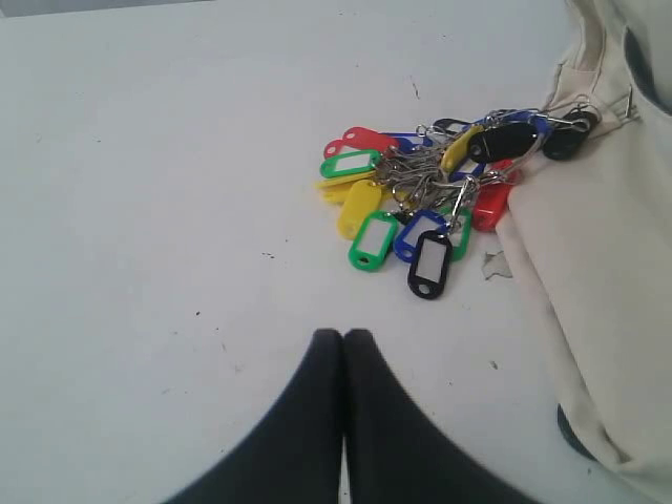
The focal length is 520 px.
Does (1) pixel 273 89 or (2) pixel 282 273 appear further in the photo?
(1) pixel 273 89

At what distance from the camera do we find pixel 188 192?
0.378 meters

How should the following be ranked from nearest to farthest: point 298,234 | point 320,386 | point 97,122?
point 320,386
point 298,234
point 97,122

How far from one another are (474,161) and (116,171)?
270 mm

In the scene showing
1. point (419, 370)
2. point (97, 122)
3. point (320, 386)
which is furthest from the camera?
point (97, 122)

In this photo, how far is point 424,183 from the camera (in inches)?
14.14

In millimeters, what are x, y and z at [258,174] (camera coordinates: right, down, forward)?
(-57, -41, 389)

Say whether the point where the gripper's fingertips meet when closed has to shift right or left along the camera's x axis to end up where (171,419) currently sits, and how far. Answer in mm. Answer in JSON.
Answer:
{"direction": "left", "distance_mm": 79}

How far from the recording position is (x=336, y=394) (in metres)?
0.088

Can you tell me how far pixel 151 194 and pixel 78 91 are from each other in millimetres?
203

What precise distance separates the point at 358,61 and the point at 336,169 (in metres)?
0.187

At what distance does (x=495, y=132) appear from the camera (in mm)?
341

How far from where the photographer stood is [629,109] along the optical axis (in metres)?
0.332

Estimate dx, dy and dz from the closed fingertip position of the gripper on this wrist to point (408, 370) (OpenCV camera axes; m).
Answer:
(0.036, 0.039, 0.142)

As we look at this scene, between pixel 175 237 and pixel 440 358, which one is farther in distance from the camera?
pixel 175 237

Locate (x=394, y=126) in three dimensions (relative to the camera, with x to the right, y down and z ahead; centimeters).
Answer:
(4.9, -8.5, 42.6)

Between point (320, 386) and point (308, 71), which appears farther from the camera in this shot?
point (308, 71)

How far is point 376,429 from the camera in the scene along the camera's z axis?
76mm

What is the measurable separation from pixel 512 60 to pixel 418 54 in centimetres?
9.0

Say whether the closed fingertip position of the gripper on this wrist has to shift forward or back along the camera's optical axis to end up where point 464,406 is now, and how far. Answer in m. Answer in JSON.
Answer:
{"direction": "forward", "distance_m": 0.126}

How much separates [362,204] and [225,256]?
0.314ft

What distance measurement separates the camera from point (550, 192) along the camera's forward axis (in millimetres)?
309

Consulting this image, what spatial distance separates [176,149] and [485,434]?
312 mm

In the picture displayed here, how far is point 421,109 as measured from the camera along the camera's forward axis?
1.449ft

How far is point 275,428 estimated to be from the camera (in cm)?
7.6

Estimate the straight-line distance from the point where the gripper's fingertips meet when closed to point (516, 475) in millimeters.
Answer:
148

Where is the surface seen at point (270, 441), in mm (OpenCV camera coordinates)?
(-9, 30, 73)
